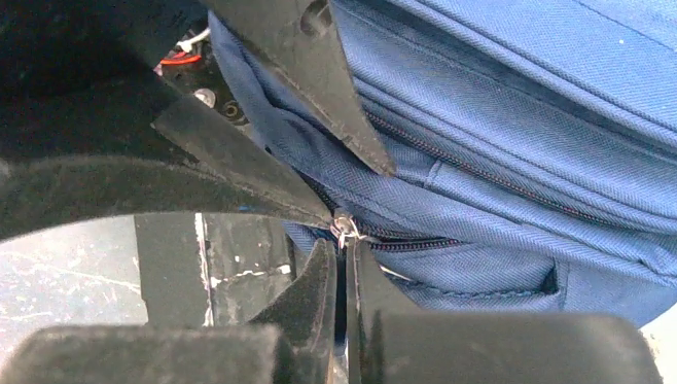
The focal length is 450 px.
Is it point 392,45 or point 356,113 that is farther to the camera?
point 392,45

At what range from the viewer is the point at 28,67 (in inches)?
2.83

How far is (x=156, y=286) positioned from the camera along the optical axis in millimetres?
332

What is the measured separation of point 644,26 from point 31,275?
16.90 inches

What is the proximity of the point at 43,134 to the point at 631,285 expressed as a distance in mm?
193

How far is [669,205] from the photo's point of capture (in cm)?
14.3

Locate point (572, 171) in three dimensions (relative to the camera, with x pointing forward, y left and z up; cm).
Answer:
(14.3, -7.6, 0.7)

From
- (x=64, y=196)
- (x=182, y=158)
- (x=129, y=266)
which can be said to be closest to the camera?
(x=64, y=196)

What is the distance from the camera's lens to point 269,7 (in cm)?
8.0

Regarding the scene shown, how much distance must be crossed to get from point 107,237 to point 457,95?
305mm

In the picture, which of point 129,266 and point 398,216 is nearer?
point 398,216

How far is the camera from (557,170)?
14.3cm

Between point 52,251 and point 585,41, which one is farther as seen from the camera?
point 52,251

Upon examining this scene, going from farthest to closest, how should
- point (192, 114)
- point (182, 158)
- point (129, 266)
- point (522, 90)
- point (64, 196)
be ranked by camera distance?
point (129, 266) > point (522, 90) > point (192, 114) > point (182, 158) > point (64, 196)

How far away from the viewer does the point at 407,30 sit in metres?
0.15

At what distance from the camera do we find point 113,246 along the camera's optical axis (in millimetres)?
348

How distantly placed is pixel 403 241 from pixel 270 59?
97 millimetres

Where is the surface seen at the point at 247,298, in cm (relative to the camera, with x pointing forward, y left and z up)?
(31.8, 6.4, -7.5)

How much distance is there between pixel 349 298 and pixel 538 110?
0.320 feet

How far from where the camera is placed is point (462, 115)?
0.15 metres

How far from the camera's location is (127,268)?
34.1cm

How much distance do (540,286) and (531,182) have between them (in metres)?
0.05

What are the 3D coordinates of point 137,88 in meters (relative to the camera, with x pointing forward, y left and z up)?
(0.110, 0.049, 0.026)
